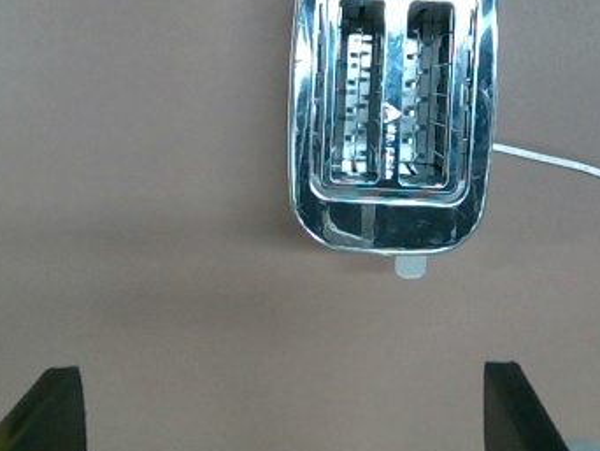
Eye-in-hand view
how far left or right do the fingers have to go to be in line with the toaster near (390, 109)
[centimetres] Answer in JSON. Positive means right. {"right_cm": 6.2}
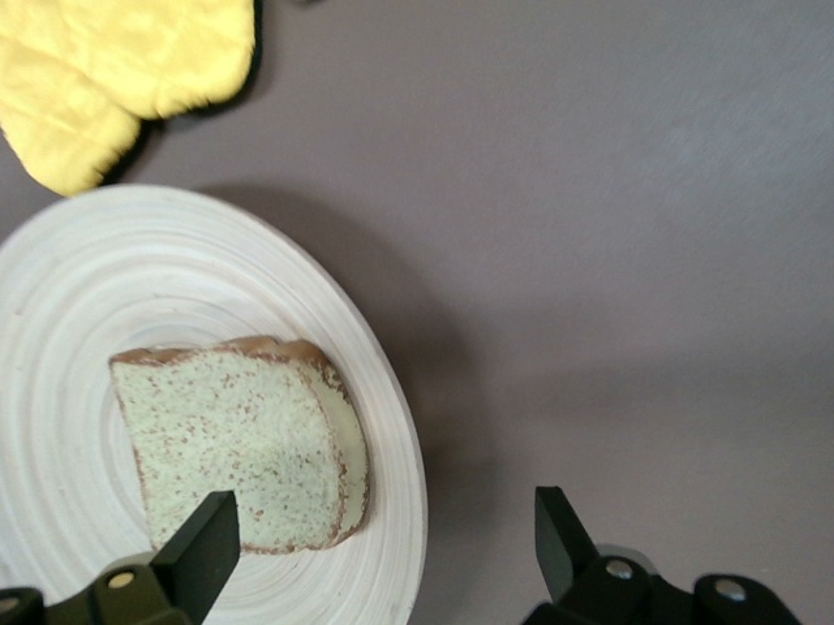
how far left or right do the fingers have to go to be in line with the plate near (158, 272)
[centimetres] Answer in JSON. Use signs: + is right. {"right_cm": -12.7}
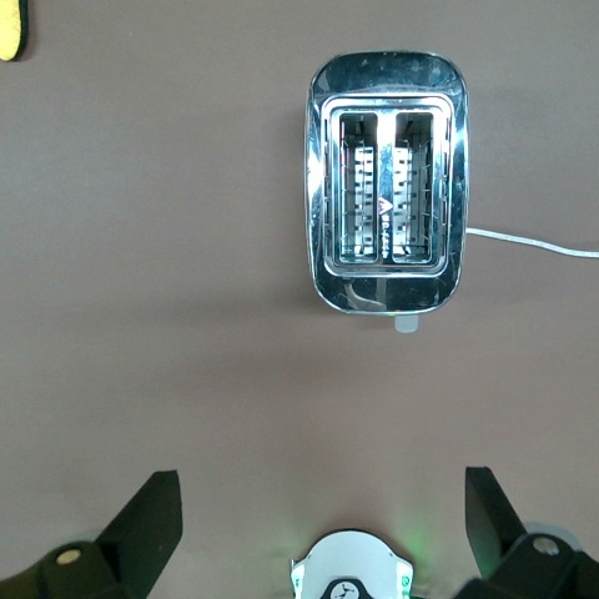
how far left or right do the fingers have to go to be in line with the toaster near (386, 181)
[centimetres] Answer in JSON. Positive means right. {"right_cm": 4.4}
